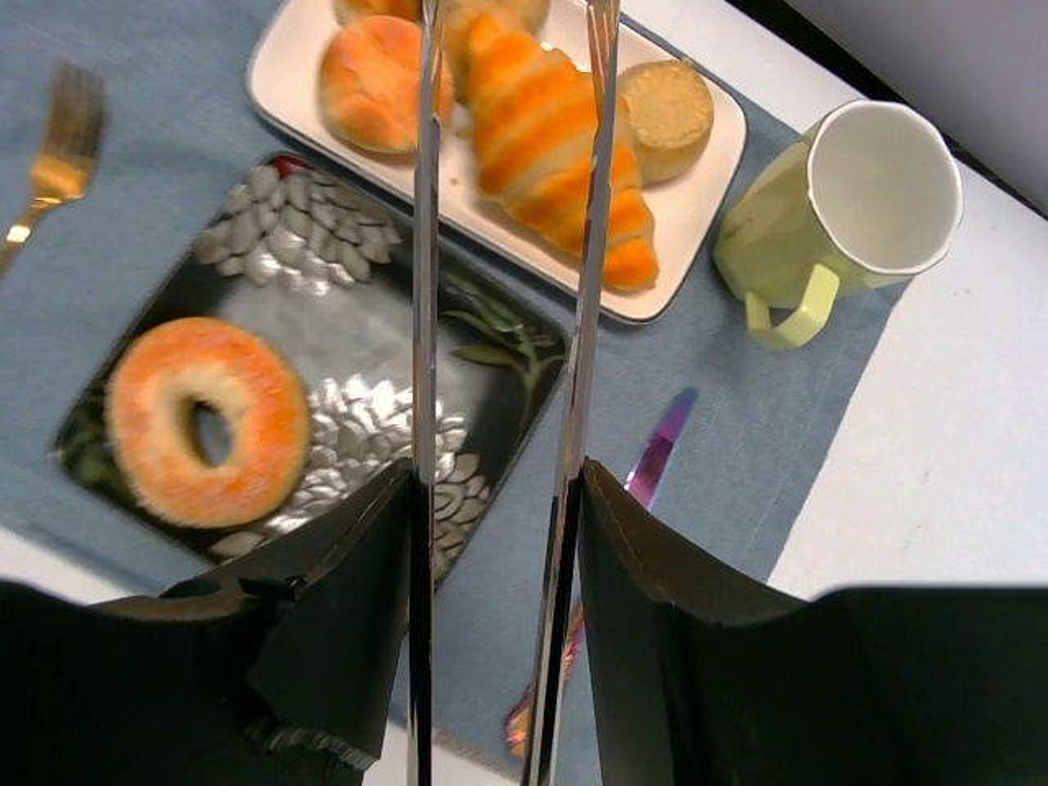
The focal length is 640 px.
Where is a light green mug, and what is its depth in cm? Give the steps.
Pixel: (857, 208)
Opposite edges: (791, 146), (877, 287)
Size in the image = sqrt((877 - 791)**2 + (287 - 146)**2) = 165 px
Physical size ~ 7.8 cm
Distance from the camera = focal length * physical size / size in the image = 640 * 7.8 / 165 = 30.3 cm
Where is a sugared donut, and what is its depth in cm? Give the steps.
Pixel: (190, 361)
Opposite edges: (183, 320), (234, 525)
Size in the image = sqrt((234 - 183)**2 + (525 - 320)**2) = 211 px
Physical size ~ 9.7 cm
Distance from the camera = focal length * physical size / size in the image = 640 * 9.7 / 211 = 29.4 cm
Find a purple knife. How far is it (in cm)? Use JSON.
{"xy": [645, 475], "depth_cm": 36.9}
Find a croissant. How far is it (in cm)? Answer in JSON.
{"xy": [533, 105], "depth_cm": 29.8}
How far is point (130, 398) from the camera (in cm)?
28.1
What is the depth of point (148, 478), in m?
0.28
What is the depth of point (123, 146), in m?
0.33
